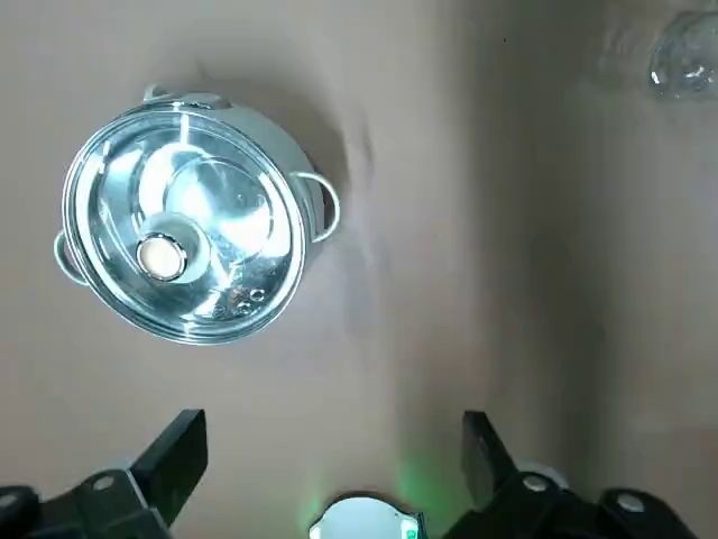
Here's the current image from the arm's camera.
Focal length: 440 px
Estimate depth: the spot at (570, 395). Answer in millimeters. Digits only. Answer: 635
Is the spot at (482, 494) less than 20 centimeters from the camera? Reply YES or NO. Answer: YES
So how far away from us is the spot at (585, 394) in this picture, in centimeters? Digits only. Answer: 63.3
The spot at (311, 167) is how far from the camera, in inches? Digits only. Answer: 20.1
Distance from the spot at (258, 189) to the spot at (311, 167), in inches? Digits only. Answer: 3.2
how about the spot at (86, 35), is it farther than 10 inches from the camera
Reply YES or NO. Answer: YES
